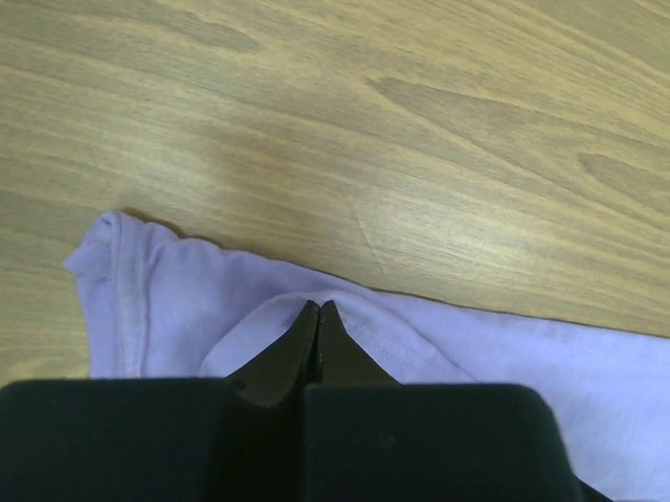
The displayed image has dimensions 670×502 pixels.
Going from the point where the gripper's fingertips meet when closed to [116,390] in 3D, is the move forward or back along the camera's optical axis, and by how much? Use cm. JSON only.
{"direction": "back", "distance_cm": 11.6}

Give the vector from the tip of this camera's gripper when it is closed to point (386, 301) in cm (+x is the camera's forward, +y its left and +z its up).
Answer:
(5.7, -3.1, -0.4)

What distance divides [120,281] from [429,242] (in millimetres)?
145

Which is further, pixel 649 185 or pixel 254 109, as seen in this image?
pixel 649 185

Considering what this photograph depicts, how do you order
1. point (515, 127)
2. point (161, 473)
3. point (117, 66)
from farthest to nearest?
point (515, 127) → point (117, 66) → point (161, 473)

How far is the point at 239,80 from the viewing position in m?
0.175

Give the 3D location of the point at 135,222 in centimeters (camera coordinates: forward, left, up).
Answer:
(16.5, 8.2, 1.4)

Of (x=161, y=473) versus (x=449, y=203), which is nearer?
(x=161, y=473)

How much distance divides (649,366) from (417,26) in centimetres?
24.6

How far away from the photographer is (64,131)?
6.51 inches

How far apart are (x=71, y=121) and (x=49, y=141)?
12 millimetres

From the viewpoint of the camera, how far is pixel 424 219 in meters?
0.207

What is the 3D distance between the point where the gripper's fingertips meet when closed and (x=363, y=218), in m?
0.066

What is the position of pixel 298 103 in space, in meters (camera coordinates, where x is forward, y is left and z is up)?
(0.182, 0.017, 0.068)

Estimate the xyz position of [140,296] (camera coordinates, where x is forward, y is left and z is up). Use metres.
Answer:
(0.175, 0.084, -0.017)

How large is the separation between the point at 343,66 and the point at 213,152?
0.070 meters

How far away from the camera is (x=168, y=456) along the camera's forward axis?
30 mm

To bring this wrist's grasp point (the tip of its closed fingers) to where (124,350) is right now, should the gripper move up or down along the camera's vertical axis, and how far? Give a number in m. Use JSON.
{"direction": "down", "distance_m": 0.024}

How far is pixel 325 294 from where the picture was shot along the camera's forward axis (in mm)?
196

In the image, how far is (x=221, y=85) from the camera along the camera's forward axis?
0.571 feet

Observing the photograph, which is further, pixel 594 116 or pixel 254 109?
pixel 594 116

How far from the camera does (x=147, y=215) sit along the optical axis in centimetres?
17.9

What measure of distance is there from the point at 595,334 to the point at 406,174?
15.0 centimetres

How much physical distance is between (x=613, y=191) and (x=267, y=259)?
7.68 inches

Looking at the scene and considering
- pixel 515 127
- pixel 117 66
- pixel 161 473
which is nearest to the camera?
pixel 161 473

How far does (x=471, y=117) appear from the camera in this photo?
201 millimetres

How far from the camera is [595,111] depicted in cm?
21.4
